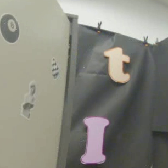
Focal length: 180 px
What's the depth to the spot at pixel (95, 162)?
about 97.7 centimeters
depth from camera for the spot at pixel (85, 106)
about 109.2 centimeters
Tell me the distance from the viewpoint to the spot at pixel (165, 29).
about 163.2 centimeters
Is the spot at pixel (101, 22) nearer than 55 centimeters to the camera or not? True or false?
false
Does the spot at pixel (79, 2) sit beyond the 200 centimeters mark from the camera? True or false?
false
